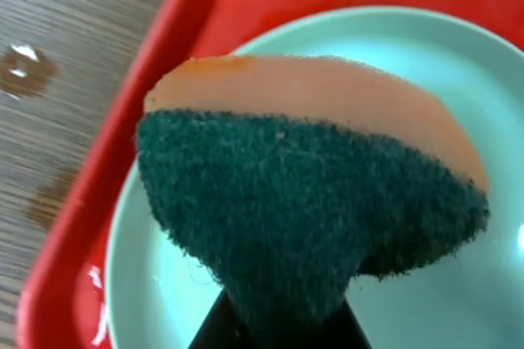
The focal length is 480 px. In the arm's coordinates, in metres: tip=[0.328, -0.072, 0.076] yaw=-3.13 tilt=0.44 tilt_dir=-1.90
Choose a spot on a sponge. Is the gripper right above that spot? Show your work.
Sponge: at (305, 199)
Going straight down, the gripper lands at: (280, 287)
Offset right in the picture: about -0.001 m
Offset up in the picture: about 0.024 m
Picture right, in the arm's axes = (cos(yaw), sin(yaw)) = (cos(-3.13), sin(-3.13)) = (-1.000, -0.012)
Picture up, in the arm's axes = (-sin(yaw), cos(yaw)) = (0.012, -1.000)
Move = offset right * picture right + offset up * picture up = -0.001 * (-1.000, -0.012) + 0.024 * (0.012, -1.000) = (0.001, -0.024) m
Goal = tip + move = (0.328, -0.072) + (0.001, -0.024) = (0.329, -0.096) m
Length of the move = sqrt(0.001^2 + (-0.024)^2) = 0.024 m
Lined up (within 0.02 m)? 0.024 >= 0.02, so no
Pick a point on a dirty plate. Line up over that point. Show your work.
Dirty plate: at (447, 317)
Going straight down, the gripper lands at: (280, 287)
Offset right in the picture: about 0.082 m
Offset up in the picture: about -0.051 m
Picture right, in the arm's axes = (cos(yaw), sin(yaw)) = (cos(-3.13), sin(-3.13)) = (-1.000, -0.012)
Picture up, in the arm's axes = (-sin(yaw), cos(yaw)) = (0.012, -1.000)
Move = offset right * picture right + offset up * picture up = 0.082 * (-1.000, -0.012) + (-0.051) * (0.012, -1.000) = (-0.083, 0.050) m
Goal = tip + move = (0.328, -0.072) + (-0.083, 0.050) = (0.245, -0.022) m
Length of the move = sqrt((-0.083)^2 + 0.050^2) = 0.097 m
Already lined up (within 0.02 m)? 0.097 >= 0.02, so no
